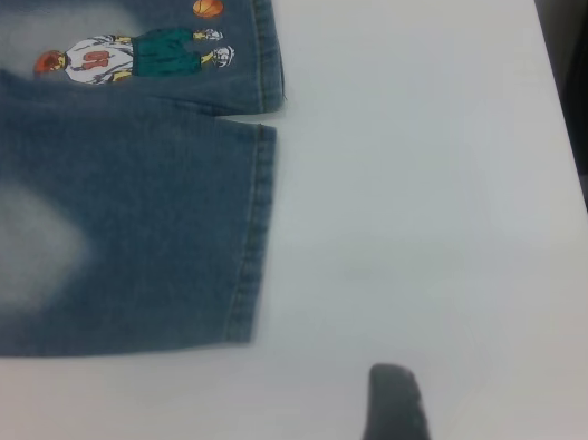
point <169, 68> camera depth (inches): 22.9
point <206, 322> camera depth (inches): 17.5
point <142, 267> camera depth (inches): 18.5
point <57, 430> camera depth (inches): 16.2
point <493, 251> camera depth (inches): 18.7
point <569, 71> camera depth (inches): 31.6
